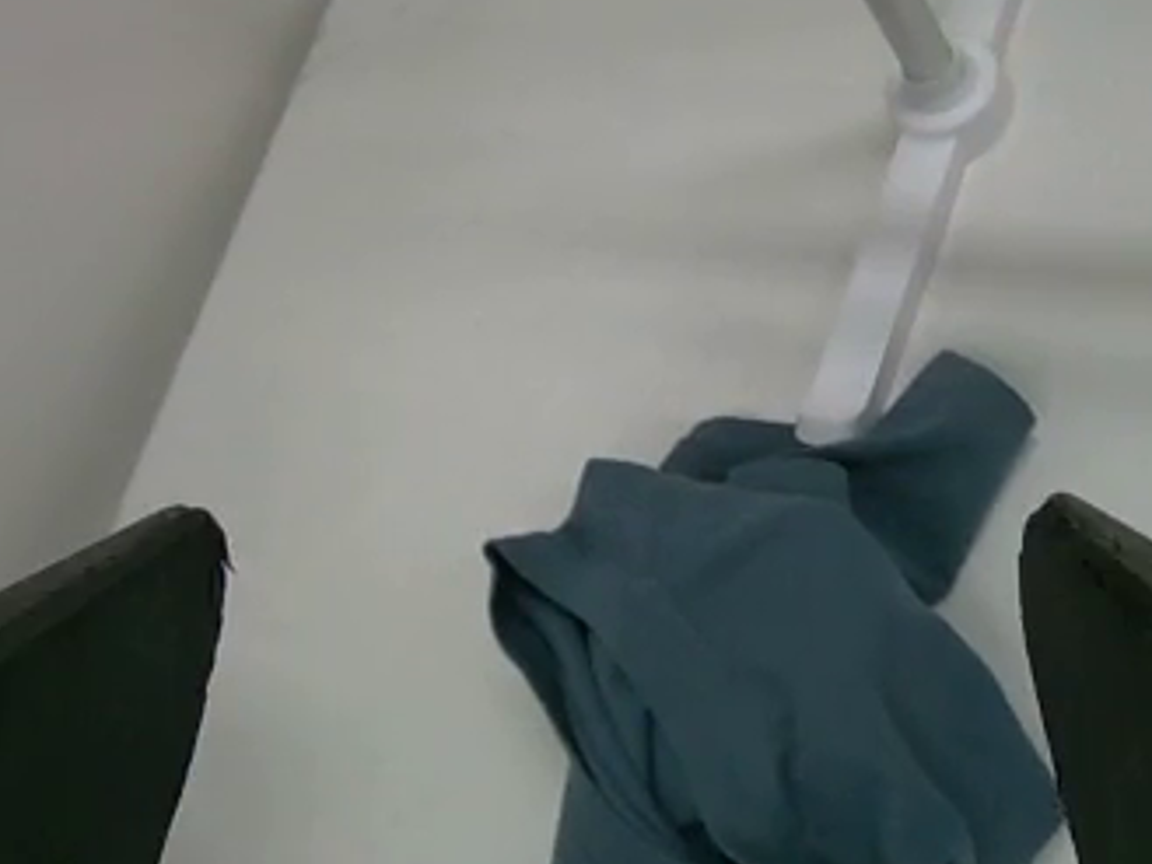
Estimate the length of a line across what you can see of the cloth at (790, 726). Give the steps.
Real size ≈ 16.9 cm
Opposite edges: (569, 745), (1009, 708)
Size in pixels = √((1009 − 569)² + (745 − 708)²) = 442 px
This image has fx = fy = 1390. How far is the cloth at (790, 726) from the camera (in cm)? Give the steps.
Depth = focal length × real size ÷ size in pixels = 1390 × 16.9 ÷ 442 = 53.1 cm
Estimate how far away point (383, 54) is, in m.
0.94
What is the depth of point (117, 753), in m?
0.12
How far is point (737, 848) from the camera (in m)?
0.50
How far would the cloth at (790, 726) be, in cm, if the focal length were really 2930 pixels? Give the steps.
Depth = focal length × real size ÷ size in pixels = 2930 × 16.9 ÷ 442 = 112.0 cm
